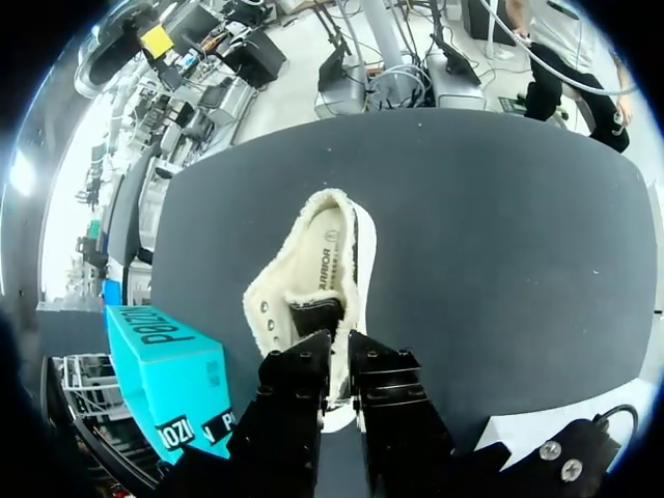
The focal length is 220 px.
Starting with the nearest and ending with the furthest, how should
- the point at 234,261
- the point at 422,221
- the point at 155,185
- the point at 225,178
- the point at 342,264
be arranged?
1. the point at 342,264
2. the point at 422,221
3. the point at 234,261
4. the point at 225,178
5. the point at 155,185

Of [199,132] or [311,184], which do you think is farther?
[199,132]

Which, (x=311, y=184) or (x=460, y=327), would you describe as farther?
(x=311, y=184)

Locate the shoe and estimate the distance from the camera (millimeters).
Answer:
[312, 270], 222 millimeters

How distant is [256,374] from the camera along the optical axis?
0.28 m

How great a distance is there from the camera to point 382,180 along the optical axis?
0.24 meters

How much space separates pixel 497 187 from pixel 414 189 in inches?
3.91

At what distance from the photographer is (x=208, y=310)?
330 millimetres

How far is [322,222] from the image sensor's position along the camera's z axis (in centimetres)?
22.8

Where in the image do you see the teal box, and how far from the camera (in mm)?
[170, 372], 200 mm

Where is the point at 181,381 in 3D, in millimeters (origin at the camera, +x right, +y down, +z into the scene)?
(-222, 179, 211)

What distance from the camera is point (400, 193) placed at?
23.0 centimetres

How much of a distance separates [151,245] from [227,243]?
2.58 metres

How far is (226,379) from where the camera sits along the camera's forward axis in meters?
0.30

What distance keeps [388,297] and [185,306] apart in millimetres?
399

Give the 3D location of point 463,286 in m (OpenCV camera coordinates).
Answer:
(0.126, 0.032, 0.194)

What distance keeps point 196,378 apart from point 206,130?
90.60 inches

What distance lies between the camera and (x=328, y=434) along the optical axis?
0.22 meters

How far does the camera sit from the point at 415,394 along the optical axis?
2.53 inches
